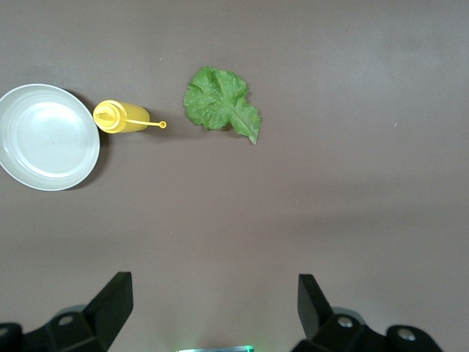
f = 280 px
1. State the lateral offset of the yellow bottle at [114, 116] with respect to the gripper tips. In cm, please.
Left by 15.9 cm
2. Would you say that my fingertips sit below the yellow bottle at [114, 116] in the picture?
Yes
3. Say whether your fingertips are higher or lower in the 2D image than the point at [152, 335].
Higher
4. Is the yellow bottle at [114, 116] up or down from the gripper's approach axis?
Up
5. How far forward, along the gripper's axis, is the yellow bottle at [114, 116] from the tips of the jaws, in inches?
10.0 in
